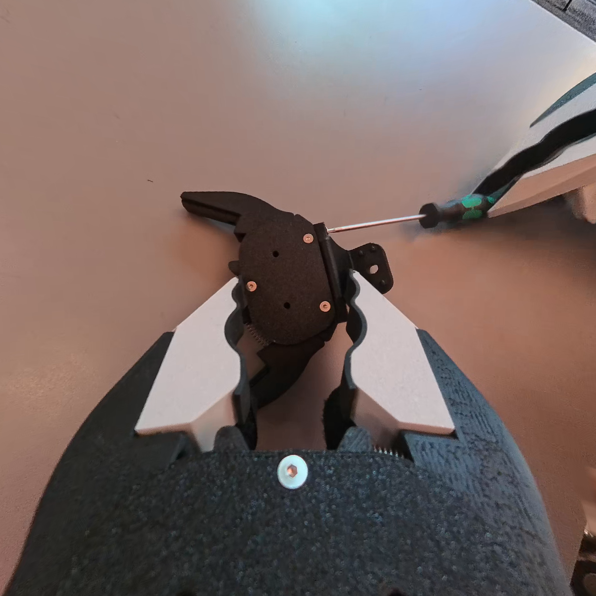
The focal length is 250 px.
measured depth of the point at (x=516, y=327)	182 mm
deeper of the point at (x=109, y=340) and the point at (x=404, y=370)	the point at (x=109, y=340)
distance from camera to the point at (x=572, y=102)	172 mm
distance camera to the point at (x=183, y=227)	167 mm
